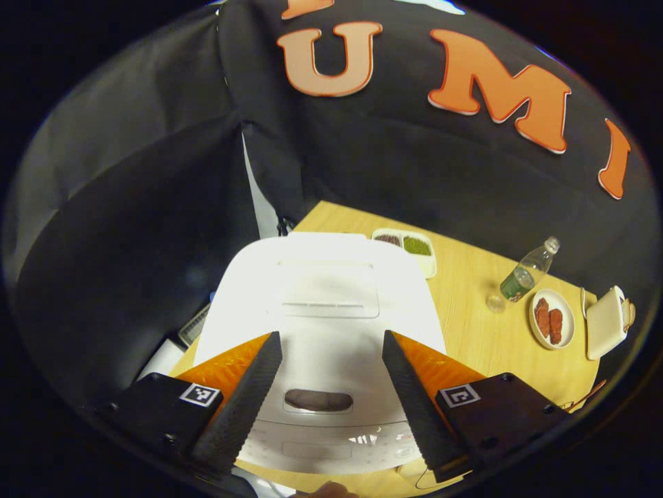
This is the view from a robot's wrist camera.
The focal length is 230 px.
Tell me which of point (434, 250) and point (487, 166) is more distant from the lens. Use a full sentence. Depth comparison of point (434, 250) and point (487, 166): the farther is point (434, 250).
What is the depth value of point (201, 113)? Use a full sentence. The distance from the camera to point (201, 113) comes out to 50.4 cm.
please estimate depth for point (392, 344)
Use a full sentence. The distance from the camera to point (392, 344) comes out to 13.6 cm.
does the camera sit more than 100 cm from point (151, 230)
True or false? False.
